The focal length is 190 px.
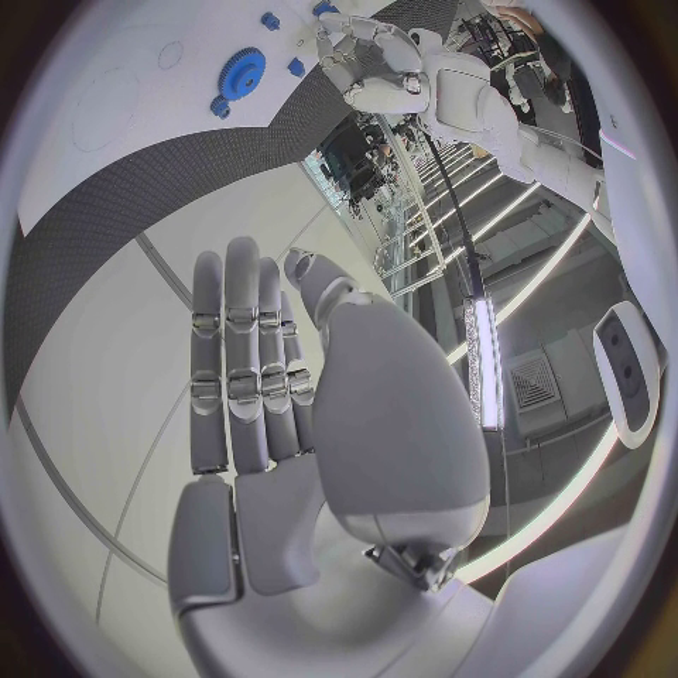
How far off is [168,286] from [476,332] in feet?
4.591

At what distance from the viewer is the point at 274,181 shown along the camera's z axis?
110.7 centimetres

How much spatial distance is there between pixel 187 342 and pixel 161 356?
0.525 ft

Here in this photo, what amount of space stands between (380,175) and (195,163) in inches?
82.13

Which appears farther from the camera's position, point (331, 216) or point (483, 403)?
point (331, 216)

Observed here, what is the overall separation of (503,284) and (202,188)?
372.6cm

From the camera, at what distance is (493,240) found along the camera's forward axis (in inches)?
111.34

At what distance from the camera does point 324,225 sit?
1325mm

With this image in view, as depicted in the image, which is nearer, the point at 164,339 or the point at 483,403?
the point at 483,403

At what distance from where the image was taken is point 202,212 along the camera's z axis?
2.858ft

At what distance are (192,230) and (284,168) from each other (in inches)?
27.54

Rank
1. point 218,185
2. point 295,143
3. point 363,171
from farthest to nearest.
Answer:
point 363,171 → point 295,143 → point 218,185

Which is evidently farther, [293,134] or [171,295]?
[171,295]

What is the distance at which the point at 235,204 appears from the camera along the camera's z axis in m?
0.980

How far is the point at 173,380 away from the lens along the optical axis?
0.824 m

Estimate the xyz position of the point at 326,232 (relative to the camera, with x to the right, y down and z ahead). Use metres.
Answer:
(-0.045, -0.638, 1.342)

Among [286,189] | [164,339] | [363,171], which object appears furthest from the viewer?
[363,171]

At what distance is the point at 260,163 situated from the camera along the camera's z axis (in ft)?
1.288

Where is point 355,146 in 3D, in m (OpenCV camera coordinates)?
(0.207, -1.449, 1.441)

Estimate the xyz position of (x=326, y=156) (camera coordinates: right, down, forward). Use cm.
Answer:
(-6.3, -152.5, 164.5)

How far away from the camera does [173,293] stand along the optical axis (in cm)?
80.0

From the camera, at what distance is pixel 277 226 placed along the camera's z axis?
1149 millimetres

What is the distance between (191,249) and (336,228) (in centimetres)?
101.2
